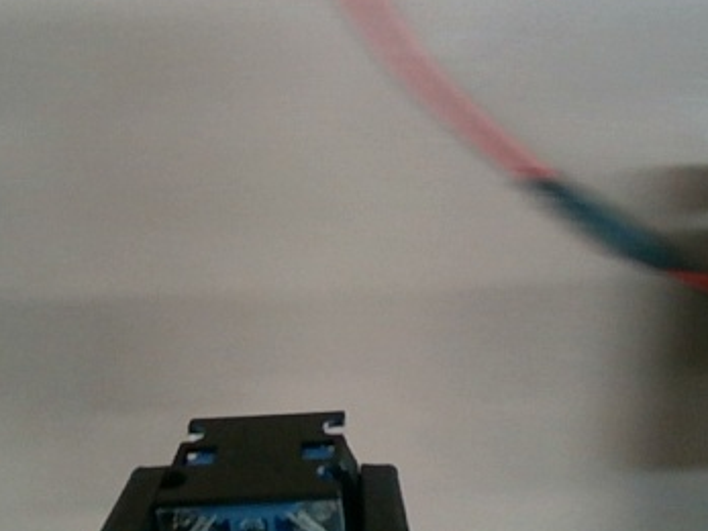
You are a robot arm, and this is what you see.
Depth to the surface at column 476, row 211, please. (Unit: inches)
10.1 in

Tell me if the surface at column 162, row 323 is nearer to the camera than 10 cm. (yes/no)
No

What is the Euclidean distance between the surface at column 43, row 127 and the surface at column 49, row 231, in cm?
3.4 cm

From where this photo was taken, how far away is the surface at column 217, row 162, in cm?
24.1 cm

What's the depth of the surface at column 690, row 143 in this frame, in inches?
10.0 in

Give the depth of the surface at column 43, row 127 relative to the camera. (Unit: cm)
23.1 cm

